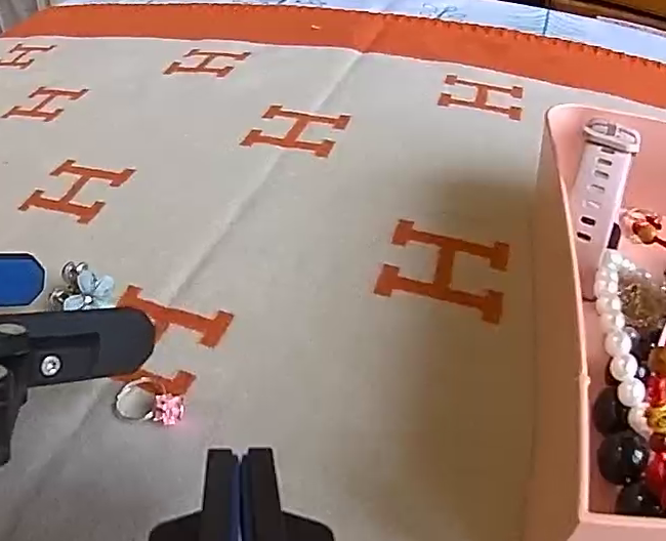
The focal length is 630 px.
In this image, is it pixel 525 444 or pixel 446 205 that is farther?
pixel 446 205

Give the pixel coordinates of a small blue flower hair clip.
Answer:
(81, 284)

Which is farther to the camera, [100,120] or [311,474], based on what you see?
[100,120]

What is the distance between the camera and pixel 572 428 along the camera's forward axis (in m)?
0.126

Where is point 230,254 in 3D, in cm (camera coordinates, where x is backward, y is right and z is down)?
(-23.7, -3.9, -0.6)

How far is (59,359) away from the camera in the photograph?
139 millimetres

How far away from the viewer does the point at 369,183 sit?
0.269 m

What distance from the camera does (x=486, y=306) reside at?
21.3 cm

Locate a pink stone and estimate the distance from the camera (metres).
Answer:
(153,404), 0.183 metres

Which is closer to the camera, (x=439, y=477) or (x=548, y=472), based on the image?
(x=548, y=472)

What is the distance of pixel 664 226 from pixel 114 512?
236mm

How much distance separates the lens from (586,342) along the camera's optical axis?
0.199 meters

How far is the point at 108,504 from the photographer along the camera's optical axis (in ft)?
0.514

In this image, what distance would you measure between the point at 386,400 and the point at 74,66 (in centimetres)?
34.3

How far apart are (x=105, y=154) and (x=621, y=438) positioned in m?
0.264

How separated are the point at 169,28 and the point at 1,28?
1.104 meters

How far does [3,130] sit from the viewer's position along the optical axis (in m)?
0.331

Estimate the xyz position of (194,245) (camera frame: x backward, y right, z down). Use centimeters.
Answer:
(-24.1, -5.4, -1.0)

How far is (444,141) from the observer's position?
0.296 meters
